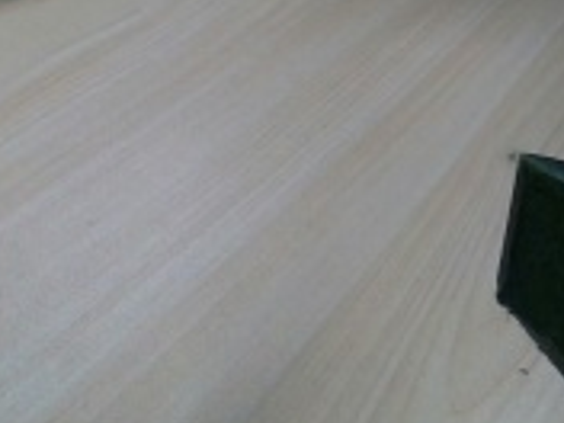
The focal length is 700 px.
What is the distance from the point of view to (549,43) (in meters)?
0.32

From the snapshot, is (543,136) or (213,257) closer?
(213,257)

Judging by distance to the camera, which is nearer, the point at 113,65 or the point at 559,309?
the point at 559,309

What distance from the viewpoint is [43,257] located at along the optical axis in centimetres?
17.7

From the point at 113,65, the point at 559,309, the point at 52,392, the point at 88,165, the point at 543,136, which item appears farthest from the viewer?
the point at 543,136

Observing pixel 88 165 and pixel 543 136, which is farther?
pixel 543 136

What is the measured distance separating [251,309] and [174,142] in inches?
2.43

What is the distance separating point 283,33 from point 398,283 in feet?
0.38

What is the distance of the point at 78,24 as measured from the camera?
0.24 metres

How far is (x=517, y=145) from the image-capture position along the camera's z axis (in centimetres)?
26.7

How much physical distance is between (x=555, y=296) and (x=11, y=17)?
0.20m

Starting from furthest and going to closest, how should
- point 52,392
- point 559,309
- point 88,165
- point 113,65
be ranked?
1. point 113,65
2. point 88,165
3. point 52,392
4. point 559,309

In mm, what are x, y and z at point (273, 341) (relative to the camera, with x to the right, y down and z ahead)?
(-3, 33, 184)

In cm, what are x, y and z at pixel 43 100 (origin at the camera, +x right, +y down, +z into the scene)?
(-7.6, -3.5, 21.2)

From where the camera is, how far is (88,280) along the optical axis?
17.8 cm

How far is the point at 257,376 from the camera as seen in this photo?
17.6 centimetres

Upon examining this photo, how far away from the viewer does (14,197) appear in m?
0.19

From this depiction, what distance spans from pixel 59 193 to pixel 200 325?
5.5 cm

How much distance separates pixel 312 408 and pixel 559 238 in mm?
99

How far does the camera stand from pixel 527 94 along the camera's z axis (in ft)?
0.96

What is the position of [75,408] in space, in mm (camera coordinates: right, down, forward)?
(-47, 44, 156)

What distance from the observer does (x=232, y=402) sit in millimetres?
169

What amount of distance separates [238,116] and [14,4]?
0.09 metres
